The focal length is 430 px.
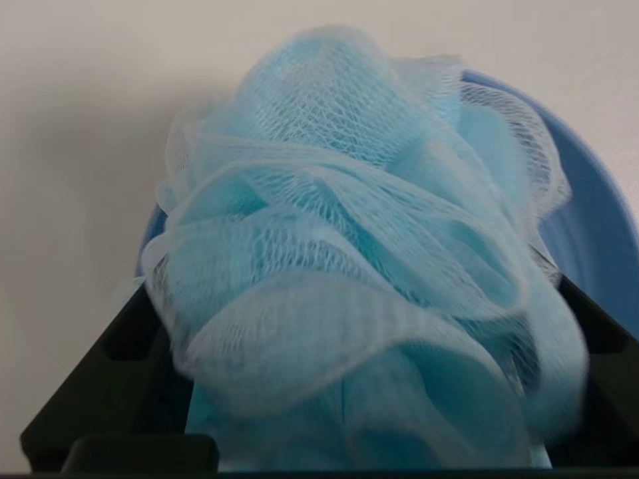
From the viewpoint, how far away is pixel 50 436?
61 mm

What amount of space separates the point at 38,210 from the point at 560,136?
237 mm

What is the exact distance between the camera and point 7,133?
207mm

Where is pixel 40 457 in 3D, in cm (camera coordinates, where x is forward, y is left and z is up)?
(6.0, 4.0, -3.1)

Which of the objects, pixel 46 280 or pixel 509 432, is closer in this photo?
pixel 509 432

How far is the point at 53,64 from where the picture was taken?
0.667 feet

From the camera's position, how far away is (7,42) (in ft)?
0.669

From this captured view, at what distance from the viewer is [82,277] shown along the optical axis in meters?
0.210

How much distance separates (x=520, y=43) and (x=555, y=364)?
0.539ft

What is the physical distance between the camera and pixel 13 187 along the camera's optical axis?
20.9cm

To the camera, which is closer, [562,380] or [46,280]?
[562,380]

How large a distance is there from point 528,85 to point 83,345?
0.798 ft

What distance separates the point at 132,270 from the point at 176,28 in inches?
4.55

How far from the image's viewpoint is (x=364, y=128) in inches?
3.55

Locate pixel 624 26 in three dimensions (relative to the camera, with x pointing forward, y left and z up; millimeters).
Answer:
(186, -131, 92)

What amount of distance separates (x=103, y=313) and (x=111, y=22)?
0.140m

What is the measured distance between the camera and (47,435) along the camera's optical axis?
61 mm

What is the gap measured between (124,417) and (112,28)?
7.81 inches

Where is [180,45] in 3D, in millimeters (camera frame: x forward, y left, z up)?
(197, 65, 90)

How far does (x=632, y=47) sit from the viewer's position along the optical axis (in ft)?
0.612

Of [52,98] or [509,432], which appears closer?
[509,432]

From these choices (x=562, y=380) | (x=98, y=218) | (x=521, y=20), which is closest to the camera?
(x=562, y=380)

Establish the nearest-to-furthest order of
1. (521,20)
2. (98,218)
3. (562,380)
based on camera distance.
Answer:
(562,380)
(521,20)
(98,218)
